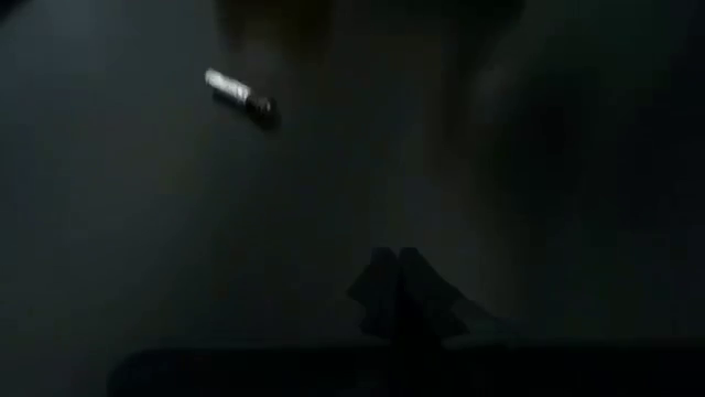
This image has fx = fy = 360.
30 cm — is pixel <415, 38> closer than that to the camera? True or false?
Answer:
true
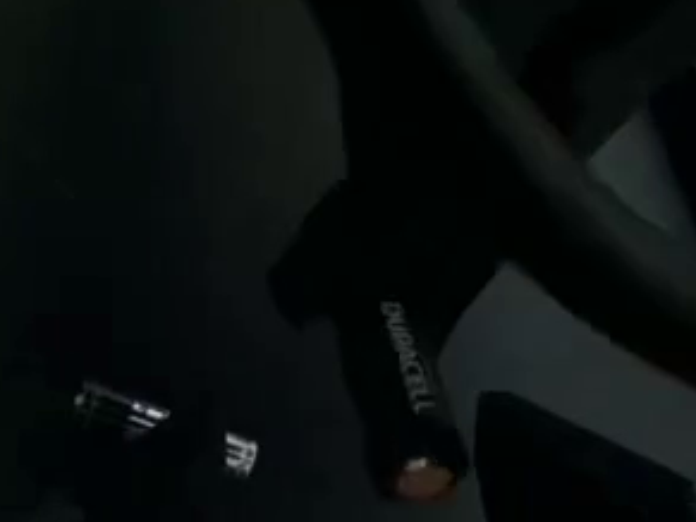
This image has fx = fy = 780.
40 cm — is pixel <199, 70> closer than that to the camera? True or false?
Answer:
true
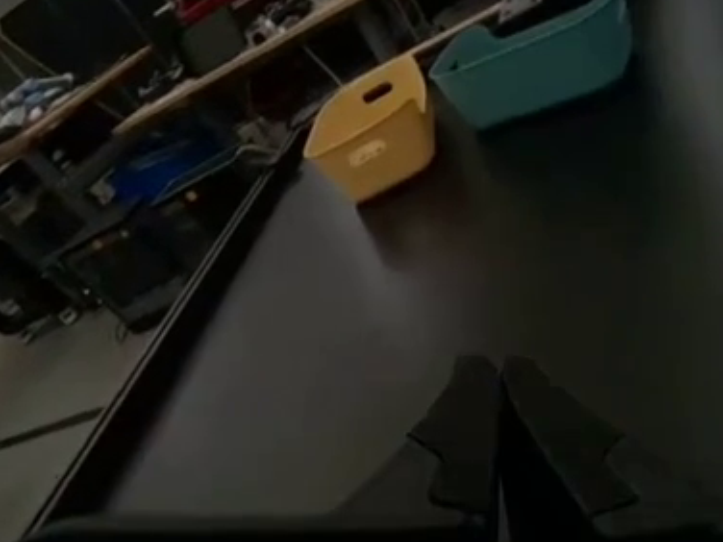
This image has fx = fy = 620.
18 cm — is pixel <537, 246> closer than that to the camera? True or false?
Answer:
false
